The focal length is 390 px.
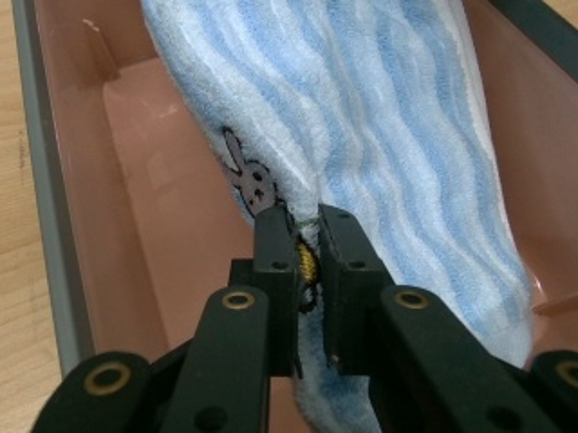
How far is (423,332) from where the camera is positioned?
63 mm

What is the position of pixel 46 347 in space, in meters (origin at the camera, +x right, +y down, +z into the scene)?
(-0.111, 0.060, 0.171)

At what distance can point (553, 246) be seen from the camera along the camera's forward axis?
181mm

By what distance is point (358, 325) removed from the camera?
0.081 metres

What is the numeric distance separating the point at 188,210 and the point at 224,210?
1.9cm

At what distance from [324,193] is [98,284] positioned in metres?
0.072

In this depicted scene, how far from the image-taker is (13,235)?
196 millimetres

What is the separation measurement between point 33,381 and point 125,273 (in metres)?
0.073

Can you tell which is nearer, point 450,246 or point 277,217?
point 277,217

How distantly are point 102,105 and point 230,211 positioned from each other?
0.341 ft

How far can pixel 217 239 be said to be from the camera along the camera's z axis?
19.8 cm

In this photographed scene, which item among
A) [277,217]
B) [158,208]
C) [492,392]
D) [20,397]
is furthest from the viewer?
[158,208]

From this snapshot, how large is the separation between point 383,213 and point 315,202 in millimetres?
31

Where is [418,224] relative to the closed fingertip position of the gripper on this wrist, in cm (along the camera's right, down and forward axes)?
(3.9, -0.5, 1.5)

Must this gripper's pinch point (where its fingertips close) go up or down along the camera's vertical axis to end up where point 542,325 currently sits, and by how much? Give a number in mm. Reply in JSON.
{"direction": "down", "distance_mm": 42}

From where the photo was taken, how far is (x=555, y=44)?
15.7cm

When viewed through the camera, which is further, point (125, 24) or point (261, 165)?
point (125, 24)

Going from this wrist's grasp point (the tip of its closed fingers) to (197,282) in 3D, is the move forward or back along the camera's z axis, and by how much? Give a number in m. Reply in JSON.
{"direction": "forward", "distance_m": 0.073}

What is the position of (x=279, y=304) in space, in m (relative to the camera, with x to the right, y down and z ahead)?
(-0.002, 0.017, 0.078)

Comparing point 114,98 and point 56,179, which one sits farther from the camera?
point 114,98

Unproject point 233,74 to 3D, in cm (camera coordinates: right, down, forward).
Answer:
(-1.5, -3.8, 10.4)

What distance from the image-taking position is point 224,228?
0.201 meters

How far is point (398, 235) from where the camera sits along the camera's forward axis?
12.5cm

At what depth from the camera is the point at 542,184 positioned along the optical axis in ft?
0.581

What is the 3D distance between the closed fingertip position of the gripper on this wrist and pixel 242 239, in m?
0.089

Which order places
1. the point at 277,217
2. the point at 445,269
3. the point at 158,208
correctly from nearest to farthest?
the point at 277,217
the point at 445,269
the point at 158,208

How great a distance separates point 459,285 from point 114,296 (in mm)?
105
